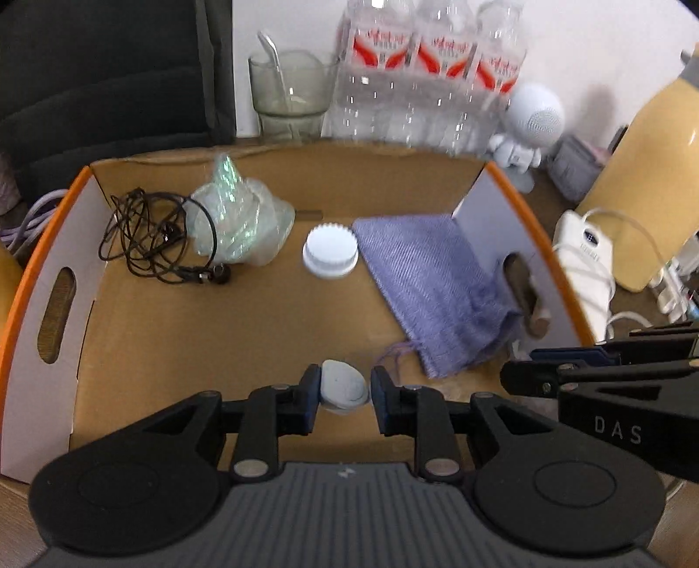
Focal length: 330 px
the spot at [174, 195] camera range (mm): 214
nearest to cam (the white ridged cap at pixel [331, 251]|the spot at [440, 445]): spot at [440, 445]
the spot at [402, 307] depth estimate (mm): 217
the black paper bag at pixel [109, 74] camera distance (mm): 160
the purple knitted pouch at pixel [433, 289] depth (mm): 222
